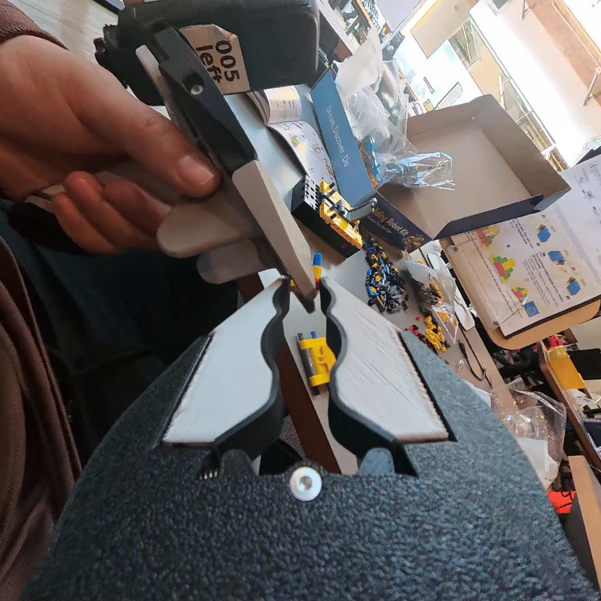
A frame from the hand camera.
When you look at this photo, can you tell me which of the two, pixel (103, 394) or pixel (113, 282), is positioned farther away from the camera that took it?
pixel (113, 282)
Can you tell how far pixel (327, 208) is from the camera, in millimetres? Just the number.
336
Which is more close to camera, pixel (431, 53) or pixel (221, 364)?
pixel (221, 364)
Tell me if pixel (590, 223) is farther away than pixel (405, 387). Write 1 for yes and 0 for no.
1
